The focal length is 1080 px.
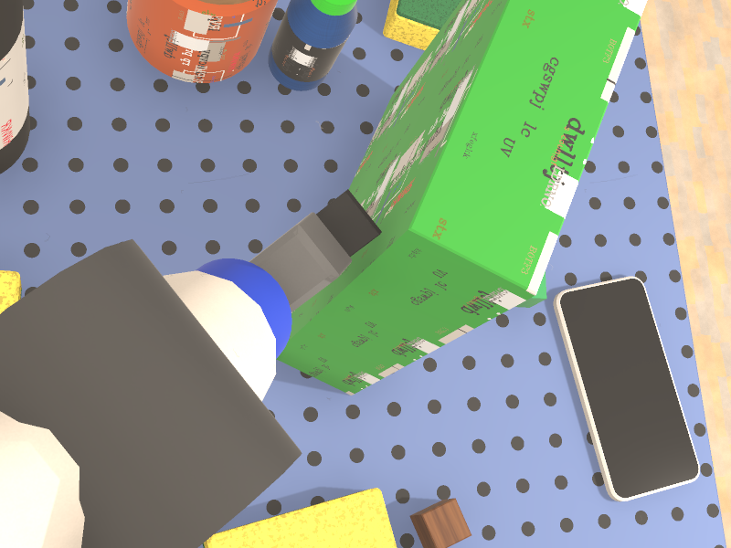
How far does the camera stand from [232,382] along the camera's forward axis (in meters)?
0.342

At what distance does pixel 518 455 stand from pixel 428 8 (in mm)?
303

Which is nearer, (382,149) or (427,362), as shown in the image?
(382,149)

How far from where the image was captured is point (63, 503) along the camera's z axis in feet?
1.021

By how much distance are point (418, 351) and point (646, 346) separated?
0.257 metres

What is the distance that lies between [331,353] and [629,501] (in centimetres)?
24.6

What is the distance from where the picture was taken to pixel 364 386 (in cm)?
65.1

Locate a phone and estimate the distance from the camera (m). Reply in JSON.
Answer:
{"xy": [626, 388], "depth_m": 0.728}

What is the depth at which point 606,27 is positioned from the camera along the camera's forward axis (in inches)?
18.09

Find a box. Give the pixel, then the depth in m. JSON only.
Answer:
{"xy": [466, 183], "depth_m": 0.423}

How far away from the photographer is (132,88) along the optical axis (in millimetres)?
695

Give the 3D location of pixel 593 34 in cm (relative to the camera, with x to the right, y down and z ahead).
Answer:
(9.7, -10.2, 45.7)

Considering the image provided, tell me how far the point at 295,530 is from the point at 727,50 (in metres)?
1.615

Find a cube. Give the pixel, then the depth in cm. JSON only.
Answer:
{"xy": [440, 524], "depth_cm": 65.3}

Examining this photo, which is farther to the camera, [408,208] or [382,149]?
[382,149]

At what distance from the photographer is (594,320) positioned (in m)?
0.734

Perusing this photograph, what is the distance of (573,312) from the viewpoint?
731mm

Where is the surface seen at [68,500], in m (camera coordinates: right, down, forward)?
(-0.086, 0.066, 0.312)

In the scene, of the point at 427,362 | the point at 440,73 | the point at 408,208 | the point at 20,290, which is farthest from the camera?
the point at 427,362

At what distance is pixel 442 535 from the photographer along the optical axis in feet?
2.139
